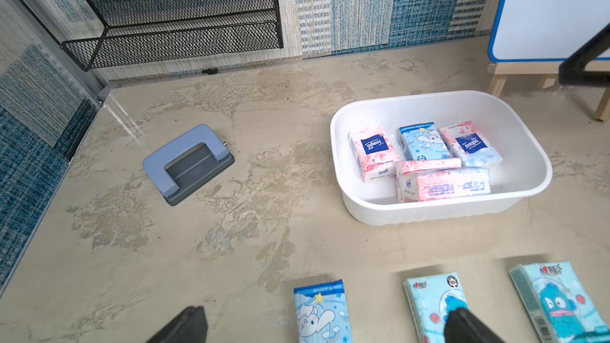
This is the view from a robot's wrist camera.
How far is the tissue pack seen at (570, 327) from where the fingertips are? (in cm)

About 26 cm.

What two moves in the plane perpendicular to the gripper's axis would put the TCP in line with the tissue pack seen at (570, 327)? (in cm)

Right: 22 cm, then down: 13 cm.

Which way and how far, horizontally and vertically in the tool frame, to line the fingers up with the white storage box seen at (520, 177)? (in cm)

Right: 24 cm, then down: 6 cm.

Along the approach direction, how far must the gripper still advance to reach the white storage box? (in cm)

About 22 cm.

